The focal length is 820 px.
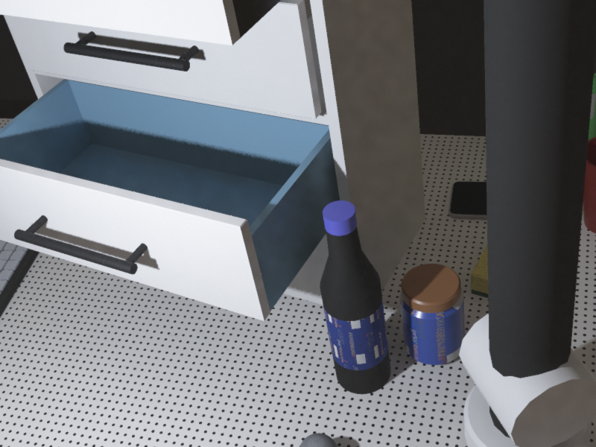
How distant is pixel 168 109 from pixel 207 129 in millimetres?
52

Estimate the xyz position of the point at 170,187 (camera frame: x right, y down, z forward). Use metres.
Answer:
(-0.149, -0.042, 0.960)

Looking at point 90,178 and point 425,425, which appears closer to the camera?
point 425,425

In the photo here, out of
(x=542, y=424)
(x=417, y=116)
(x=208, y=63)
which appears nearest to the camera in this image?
(x=542, y=424)

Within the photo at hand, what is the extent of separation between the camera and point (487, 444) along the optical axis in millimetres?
770

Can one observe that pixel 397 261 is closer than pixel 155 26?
No

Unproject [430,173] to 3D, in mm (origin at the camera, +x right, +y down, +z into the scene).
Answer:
(184, -69, 1147)

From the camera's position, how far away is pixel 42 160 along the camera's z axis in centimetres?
98.8

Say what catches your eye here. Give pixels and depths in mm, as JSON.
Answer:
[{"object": "jar", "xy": [432, 314], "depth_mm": 840}, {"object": "bottle", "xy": [353, 305], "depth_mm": 790}]

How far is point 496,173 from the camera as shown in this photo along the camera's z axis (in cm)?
58.5

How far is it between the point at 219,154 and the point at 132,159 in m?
0.132

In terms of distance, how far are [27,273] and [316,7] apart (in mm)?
608

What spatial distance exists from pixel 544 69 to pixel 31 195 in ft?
1.770

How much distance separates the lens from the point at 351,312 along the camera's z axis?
31.35 inches

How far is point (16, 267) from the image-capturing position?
1105 mm

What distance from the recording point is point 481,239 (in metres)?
1.032

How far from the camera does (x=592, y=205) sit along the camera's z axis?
0.981 m

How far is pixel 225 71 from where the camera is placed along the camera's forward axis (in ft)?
2.622
